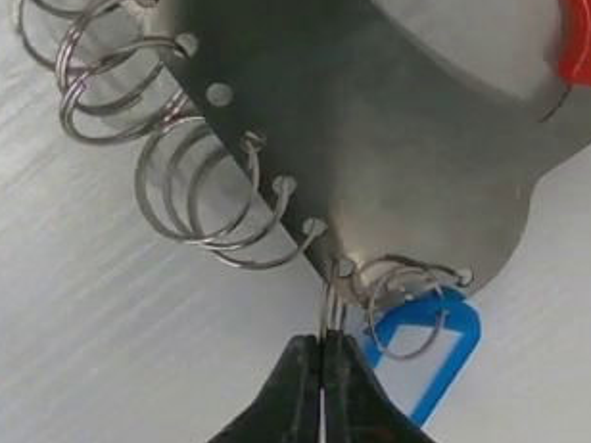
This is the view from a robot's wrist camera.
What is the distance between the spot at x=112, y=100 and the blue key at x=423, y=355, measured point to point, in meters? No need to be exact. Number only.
0.08
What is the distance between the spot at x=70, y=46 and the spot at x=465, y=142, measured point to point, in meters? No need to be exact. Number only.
0.07
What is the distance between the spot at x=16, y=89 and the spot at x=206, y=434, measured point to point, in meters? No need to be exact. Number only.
0.08
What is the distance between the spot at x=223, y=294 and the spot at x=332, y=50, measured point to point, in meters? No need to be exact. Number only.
0.05
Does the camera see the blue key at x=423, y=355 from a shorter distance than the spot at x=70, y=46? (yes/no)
no
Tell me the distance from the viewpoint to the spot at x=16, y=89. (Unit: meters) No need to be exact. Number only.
0.15
